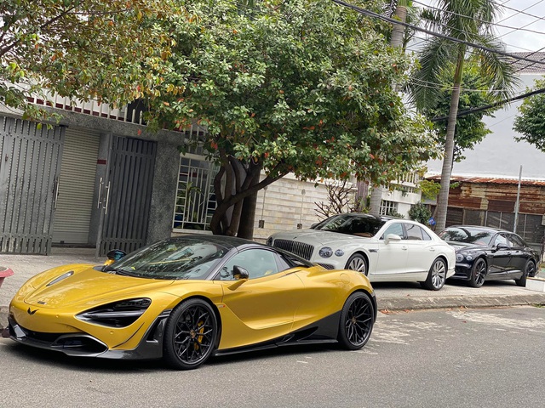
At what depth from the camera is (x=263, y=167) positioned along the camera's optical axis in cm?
1440

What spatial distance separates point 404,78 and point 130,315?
32.0 feet

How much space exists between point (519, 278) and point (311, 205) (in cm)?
665

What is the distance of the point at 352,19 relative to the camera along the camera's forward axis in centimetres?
1491

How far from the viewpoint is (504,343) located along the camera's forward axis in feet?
34.7

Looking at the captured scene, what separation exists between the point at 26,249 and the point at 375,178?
7.38m

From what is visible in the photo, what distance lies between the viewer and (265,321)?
305 inches

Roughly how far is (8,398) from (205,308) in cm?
213

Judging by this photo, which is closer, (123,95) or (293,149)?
(123,95)

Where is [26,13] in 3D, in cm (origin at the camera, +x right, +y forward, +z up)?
(-294, 859, 229)

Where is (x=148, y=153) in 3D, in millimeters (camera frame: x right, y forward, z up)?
(-2957, 17141, 1209)

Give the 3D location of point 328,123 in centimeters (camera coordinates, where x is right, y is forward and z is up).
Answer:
(112, 1438, 161)

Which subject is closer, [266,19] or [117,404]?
[117,404]

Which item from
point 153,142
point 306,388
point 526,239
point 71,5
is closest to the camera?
point 306,388

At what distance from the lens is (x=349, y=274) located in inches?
353

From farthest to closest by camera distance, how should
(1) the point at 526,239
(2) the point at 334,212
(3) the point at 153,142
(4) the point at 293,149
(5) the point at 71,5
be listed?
(1) the point at 526,239 → (2) the point at 334,212 → (3) the point at 153,142 → (4) the point at 293,149 → (5) the point at 71,5

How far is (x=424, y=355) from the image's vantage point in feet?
29.7

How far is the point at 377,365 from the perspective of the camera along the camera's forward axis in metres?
8.19

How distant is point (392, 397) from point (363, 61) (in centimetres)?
900

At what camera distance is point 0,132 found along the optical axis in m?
14.4

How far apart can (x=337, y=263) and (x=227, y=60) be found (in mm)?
4395

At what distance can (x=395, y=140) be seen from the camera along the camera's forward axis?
1448 cm

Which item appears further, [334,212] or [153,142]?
[334,212]
